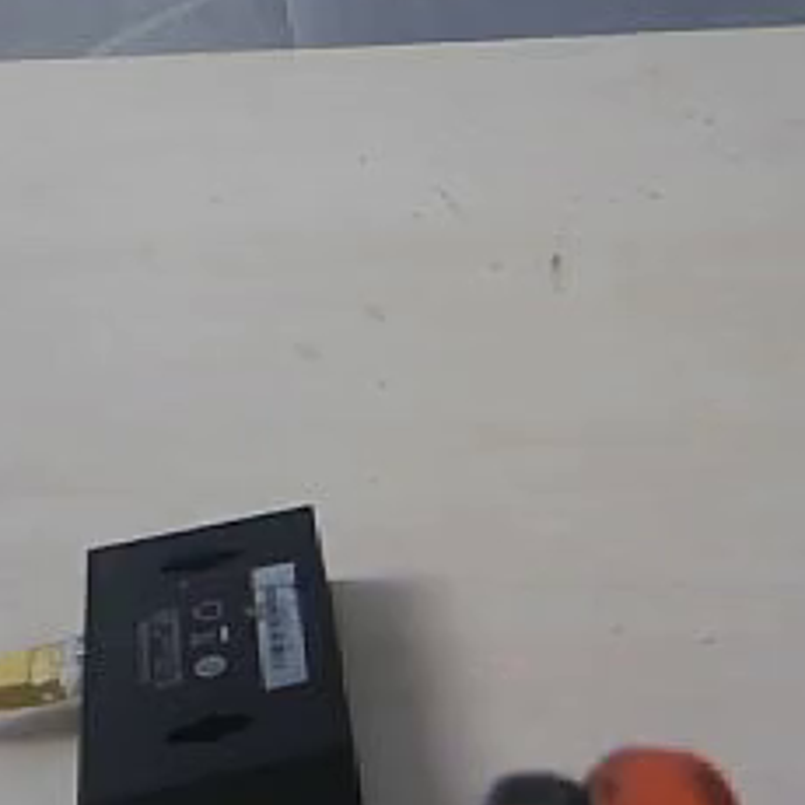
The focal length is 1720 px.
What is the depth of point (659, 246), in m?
0.545
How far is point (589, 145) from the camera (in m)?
0.606
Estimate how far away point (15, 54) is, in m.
0.862
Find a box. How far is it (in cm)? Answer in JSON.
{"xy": [215, 687], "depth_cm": 35.9}
